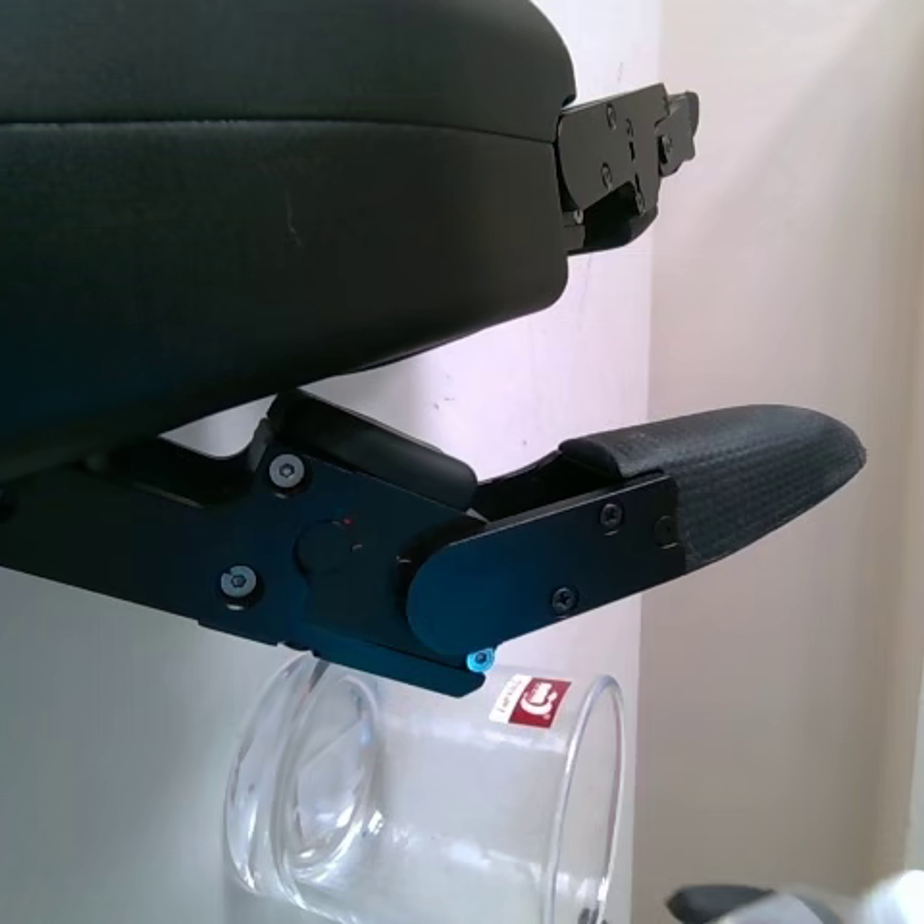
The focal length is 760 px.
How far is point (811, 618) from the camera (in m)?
0.336
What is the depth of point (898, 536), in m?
0.312
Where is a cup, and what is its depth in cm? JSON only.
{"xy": [434, 811], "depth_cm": 13.9}
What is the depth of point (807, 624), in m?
0.338
